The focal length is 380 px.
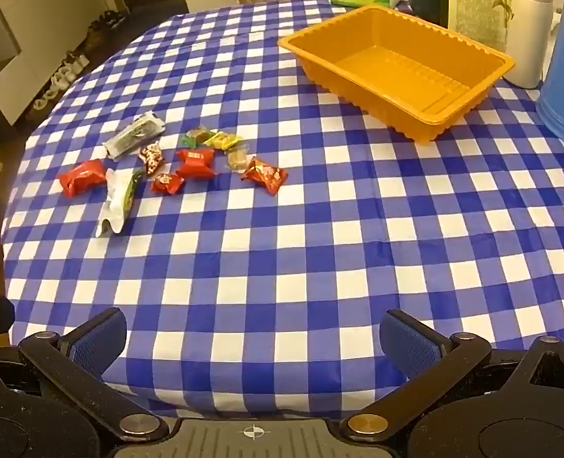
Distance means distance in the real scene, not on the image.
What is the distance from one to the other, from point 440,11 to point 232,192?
0.502 metres

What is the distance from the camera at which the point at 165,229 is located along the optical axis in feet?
1.362

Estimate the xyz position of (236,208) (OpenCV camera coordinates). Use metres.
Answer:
(-0.049, -0.022, 0.420)

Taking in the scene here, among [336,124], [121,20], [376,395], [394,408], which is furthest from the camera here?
[121,20]

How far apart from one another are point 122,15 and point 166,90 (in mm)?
2961

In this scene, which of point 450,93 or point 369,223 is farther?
point 450,93

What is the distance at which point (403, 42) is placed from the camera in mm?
552

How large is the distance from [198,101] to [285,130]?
158mm

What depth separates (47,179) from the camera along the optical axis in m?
0.503

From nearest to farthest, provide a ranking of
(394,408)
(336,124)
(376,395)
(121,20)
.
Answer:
(394,408) → (376,395) → (336,124) → (121,20)

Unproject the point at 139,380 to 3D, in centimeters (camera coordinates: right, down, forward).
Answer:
(-12.8, 14.0, 32.2)

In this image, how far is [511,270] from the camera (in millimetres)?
331

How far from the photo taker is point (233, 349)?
32.5 centimetres

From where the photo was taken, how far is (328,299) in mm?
344

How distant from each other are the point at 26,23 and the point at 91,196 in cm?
234.0

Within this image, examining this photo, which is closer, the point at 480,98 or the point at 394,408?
the point at 394,408

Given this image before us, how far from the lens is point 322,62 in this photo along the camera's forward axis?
0.461 m

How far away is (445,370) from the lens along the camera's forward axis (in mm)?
74

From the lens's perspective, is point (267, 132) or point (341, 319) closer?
point (341, 319)

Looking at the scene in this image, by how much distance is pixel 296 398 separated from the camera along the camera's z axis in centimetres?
30.2

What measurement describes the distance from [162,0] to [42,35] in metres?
1.234

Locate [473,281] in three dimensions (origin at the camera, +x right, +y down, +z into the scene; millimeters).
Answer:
(179, 49, 332)

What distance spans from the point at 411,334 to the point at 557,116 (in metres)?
0.489
